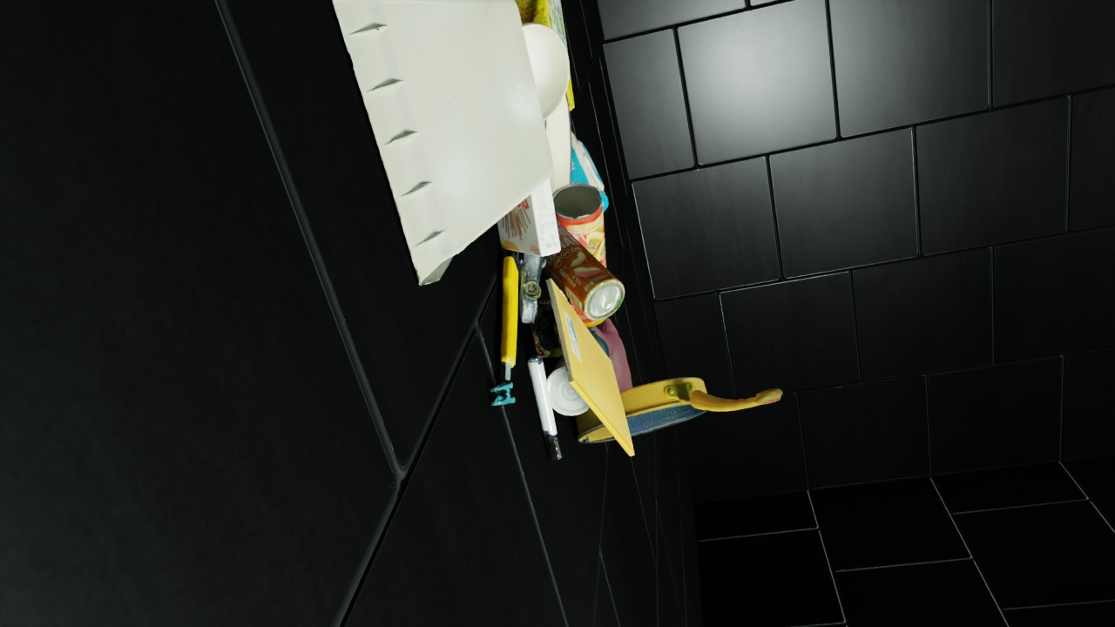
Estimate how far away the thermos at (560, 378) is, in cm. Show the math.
Opposite edges: (594, 331), (567, 416)
Real size across the view ~ 12.1 cm
Size in the image = sqrt((594 - 567)**2 + (416 - 331)**2) = 89 px
Focal length ~ 800 px
Distance = focal length * real size / size in the image = 800 * 12.1 / 89 = 108.8 cm
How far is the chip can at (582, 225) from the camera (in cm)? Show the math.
Opposite edges: (592, 185), (594, 257)
Real size across the view ~ 10.0 cm
Size in the image = sqrt((594 - 592)**2 + (257 - 185)**2) = 72 px
Distance = focal length * real size / size in the image = 800 * 10.0 / 72 = 111.1 cm
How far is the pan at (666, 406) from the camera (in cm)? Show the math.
Opposite edges: (577, 440), (781, 390)
Real size across the view ~ 27.9 cm
Size in the image = sqrt((781 - 577)**2 + (440 - 390)**2) = 210 px
Distance = focal length * real size / size in the image = 800 * 27.9 / 210 = 106.3 cm
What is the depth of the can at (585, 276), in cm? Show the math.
Opposite edges: (559, 229), (624, 297)
Real size across the view ~ 11.5 cm
Size in the image = sqrt((624 - 559)**2 + (297 - 229)**2) = 94 px
Distance = focal length * real size / size in the image = 800 * 11.5 / 94 = 97.9 cm
